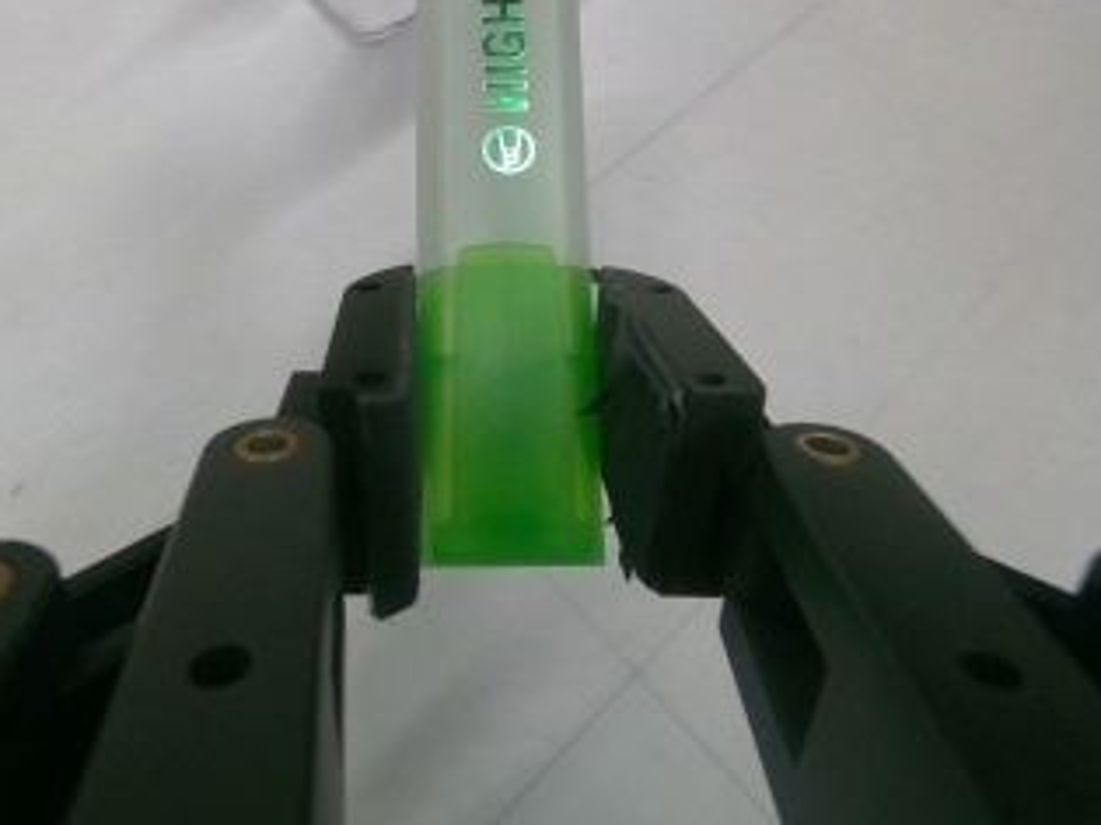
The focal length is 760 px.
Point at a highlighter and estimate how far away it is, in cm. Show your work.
Location: (512, 407)
Edge pixels: (417, 278), (588, 274)
Size in the image = √((588 − 417)² + (278 − 274)²) = 171 px
True size ≈ 2.2 cm
Distance from the camera = focal length × true size ÷ size in the image = 760 × 2.2 ÷ 171 = 9.8 cm
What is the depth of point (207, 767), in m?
0.05
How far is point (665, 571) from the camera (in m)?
0.08
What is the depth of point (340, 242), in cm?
19.1
